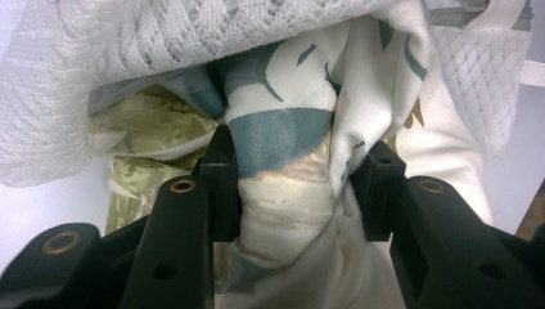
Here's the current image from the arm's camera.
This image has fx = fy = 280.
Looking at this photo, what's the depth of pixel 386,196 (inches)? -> 3.3 inches
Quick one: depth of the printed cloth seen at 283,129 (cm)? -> 8.2 centimeters
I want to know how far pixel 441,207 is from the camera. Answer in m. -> 0.069 meters
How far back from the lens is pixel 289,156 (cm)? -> 8.3 centimeters
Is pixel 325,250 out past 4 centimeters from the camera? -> yes
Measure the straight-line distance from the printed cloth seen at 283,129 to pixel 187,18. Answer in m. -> 0.038 meters
